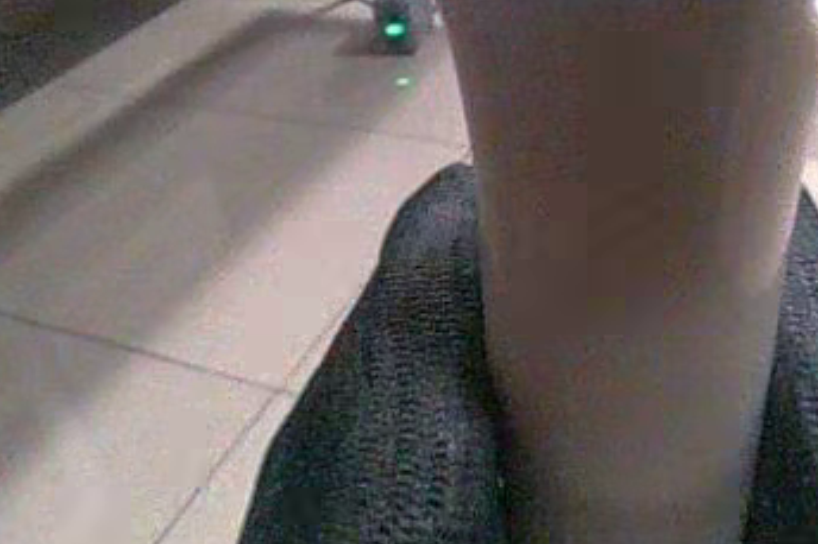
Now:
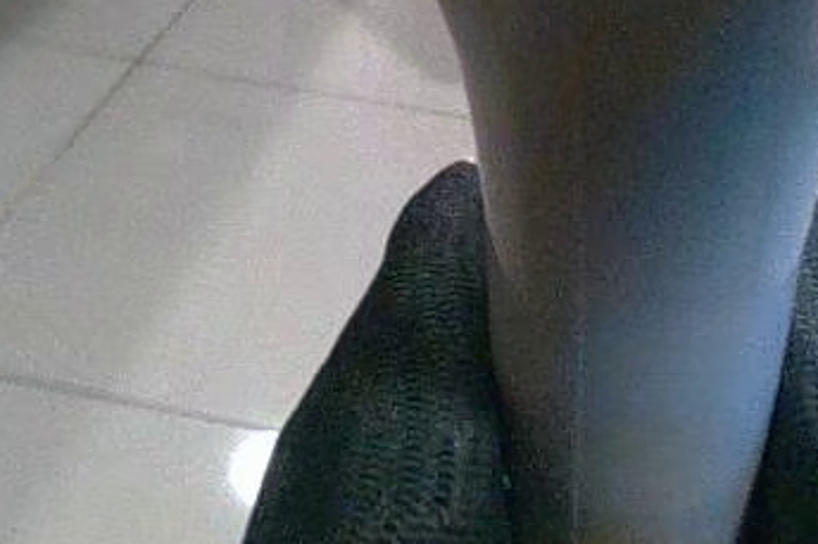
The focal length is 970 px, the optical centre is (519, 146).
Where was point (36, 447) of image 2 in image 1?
hidden
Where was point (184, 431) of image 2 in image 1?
hidden
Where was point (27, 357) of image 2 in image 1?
hidden
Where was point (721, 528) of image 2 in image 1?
on the gripper
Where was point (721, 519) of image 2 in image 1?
on the gripper
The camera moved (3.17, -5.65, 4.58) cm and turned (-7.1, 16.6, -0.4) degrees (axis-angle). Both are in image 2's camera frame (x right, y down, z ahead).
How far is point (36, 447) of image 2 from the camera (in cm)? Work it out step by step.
Same point in image 1: hidden, so can't triangulate
Estimated depth ~ 83.4 cm
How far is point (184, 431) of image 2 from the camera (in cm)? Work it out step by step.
Same point in image 1: hidden, so can't triangulate
Estimated depth ~ 85.9 cm
